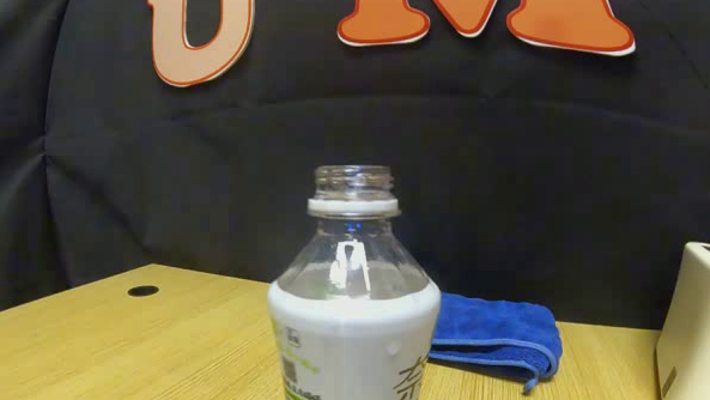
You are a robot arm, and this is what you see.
From the camera's point of view, which is nearer: the surface at [365, 128] or the surface at [542, 58]? Answer in JSON.
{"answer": "surface at [542, 58]"}

Give the depth of the surface at [620, 357] relative to the camera. Report lengths in millimeters. Answer in JSON.
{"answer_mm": 341}

Distance of the surface at [547, 352] from the lens in millimeters? Answer in JSON.
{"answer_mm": 307}

For the log: distance between the surface at [365, 128] and the surface at [542, 58] in millimeters? Answer in JSON.
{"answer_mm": 243}

The surface at [254, 223] farther than the surface at [444, 319] by in millimeters? Answer in JSON.
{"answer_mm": 171}

